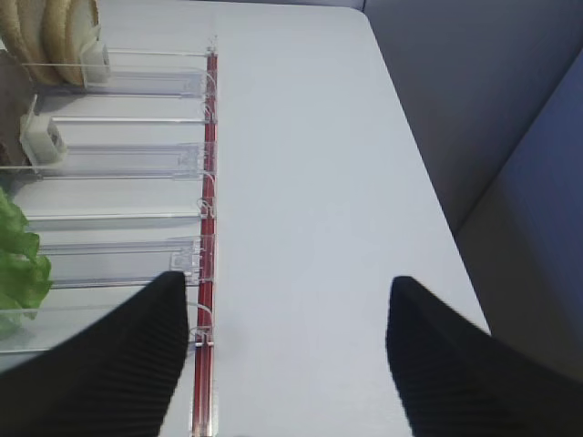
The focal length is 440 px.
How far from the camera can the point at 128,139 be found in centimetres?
40.5

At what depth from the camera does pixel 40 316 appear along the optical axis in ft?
0.97

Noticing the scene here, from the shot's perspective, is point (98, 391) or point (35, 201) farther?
point (35, 201)

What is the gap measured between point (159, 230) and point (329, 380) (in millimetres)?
168

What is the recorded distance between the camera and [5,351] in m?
0.28

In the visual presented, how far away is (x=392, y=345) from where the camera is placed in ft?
0.38

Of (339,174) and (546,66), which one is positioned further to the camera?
(546,66)

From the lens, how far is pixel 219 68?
486 mm

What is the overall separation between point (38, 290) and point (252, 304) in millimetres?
132

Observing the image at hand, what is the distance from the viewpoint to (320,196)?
384 millimetres

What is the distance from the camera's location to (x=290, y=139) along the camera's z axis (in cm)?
42.5

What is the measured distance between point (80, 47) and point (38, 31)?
1.35 inches

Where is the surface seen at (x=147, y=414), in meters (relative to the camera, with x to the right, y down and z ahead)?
(-0.030, 0.043, 0.092)

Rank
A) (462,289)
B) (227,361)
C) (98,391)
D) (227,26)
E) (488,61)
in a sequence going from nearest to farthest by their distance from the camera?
(98,391) → (227,361) → (462,289) → (227,26) → (488,61)

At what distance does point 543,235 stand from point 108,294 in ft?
2.07

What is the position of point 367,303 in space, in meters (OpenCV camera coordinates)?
(0.053, 0.072, 0.322)

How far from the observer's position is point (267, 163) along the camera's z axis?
0.40m

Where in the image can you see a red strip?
[208, 237]
